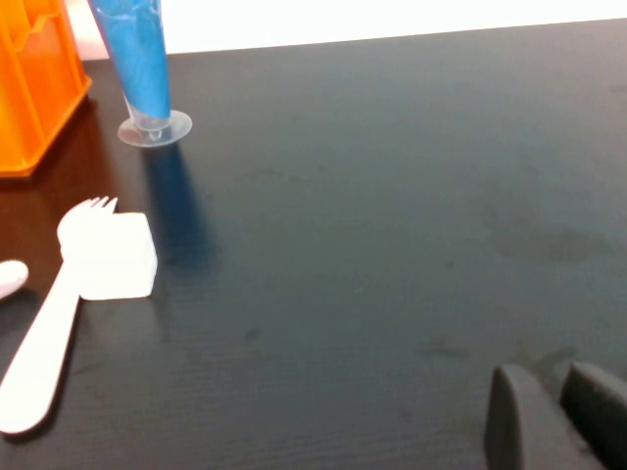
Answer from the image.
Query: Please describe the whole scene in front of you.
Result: A dark, slightly smudged table fills most of the view, with its right side largely empty. On the left are an orange container, a clear footed cup holding something blue, a pale fork with a white block against it, and the rounded end of another pale object at the edge. Dark gripper fingers show at the bottom right.
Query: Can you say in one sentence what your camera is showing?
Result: A dark tabletop with a pale fork and a small white block on the left, near an orange container and a clear footed cup with something blue inside.
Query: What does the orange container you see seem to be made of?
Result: Plastic
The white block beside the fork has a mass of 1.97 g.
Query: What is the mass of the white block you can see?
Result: 1.97 g
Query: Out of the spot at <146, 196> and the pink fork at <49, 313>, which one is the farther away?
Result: The spot at <146, 196>.
